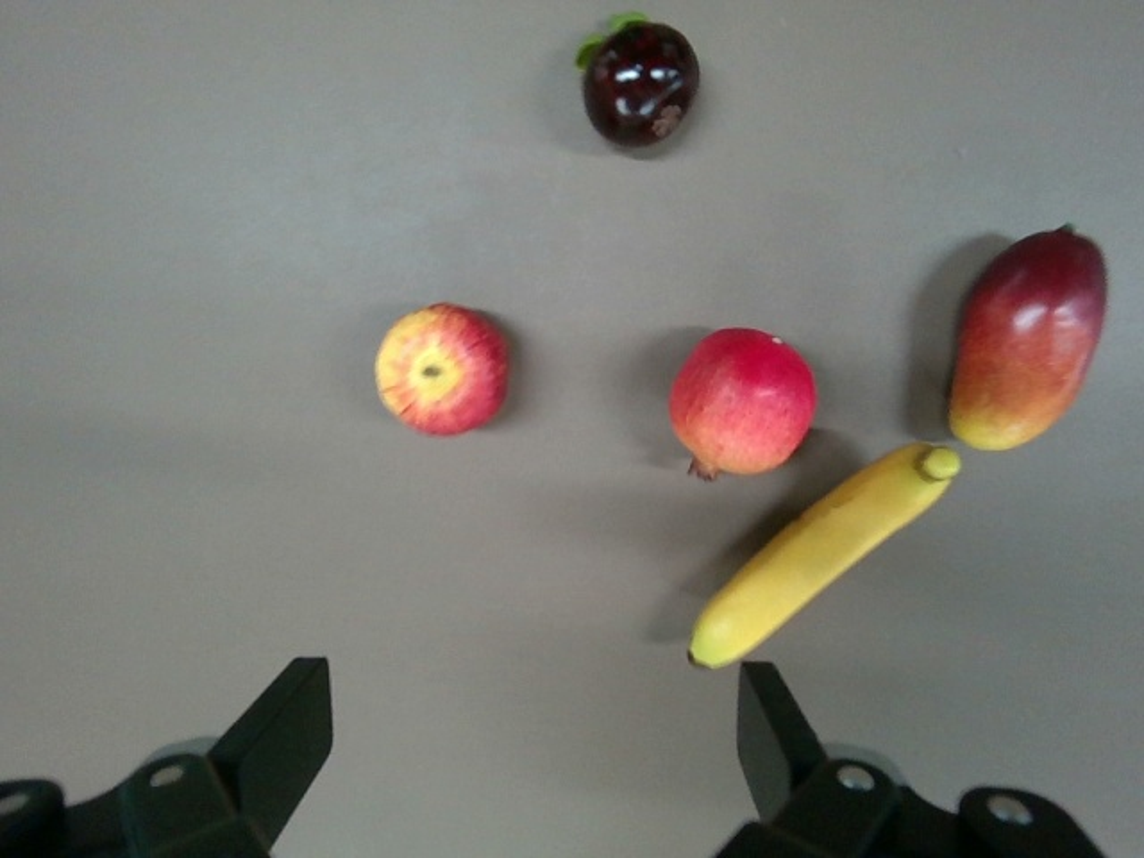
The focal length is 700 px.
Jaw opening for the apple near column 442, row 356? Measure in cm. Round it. 7 cm, roughly.
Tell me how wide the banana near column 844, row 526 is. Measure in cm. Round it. Roughly 4 cm.
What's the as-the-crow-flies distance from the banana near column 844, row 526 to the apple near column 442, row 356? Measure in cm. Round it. Roughly 24 cm in a straight line.
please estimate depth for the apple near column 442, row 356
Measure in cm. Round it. Depth: 36 cm.
